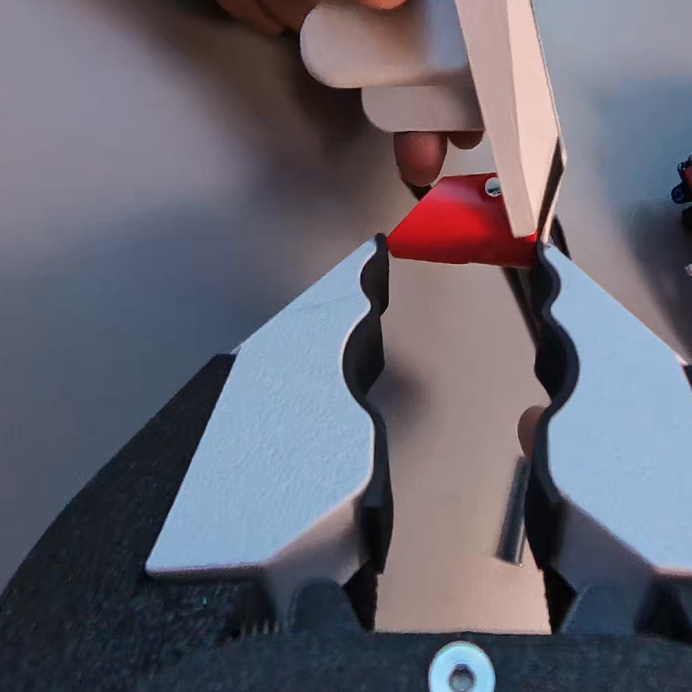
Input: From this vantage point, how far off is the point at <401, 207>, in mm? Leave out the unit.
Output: 190
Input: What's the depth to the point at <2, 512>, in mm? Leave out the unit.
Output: 157
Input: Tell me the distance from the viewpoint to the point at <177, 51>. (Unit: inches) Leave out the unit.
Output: 7.6
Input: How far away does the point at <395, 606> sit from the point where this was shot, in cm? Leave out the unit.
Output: 16.0
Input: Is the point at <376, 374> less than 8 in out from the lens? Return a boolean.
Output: true
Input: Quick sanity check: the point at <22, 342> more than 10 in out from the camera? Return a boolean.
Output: false
